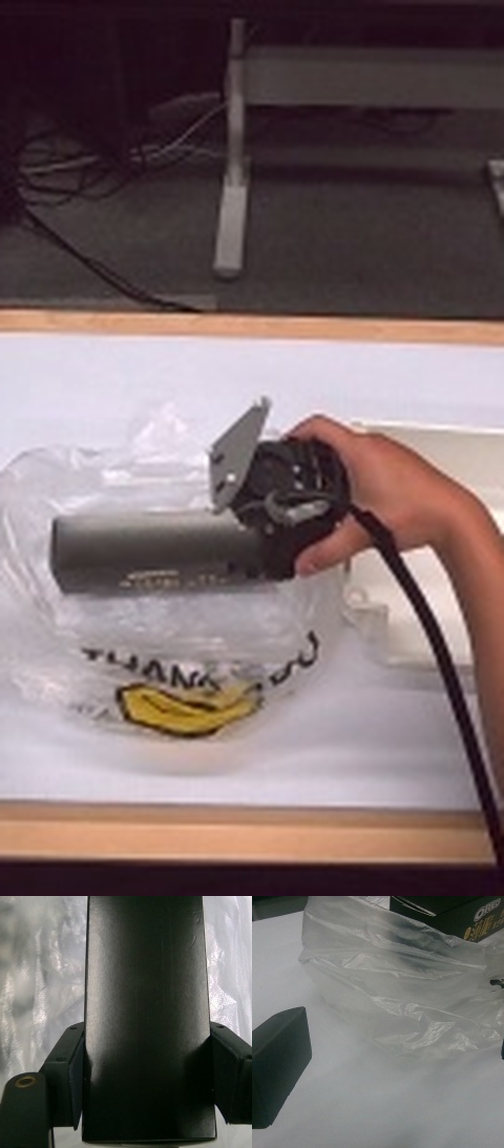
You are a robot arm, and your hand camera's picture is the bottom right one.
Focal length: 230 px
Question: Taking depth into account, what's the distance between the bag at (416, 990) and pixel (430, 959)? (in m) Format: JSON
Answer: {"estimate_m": 0.026}

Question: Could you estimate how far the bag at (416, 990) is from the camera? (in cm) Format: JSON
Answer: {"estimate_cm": 17.3}

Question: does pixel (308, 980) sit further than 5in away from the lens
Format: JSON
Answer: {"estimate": true}

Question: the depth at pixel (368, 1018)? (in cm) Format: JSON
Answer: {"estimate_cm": 15.8}

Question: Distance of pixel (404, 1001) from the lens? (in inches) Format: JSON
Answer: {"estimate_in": 5.8}

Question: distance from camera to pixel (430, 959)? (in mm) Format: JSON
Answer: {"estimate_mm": 160}

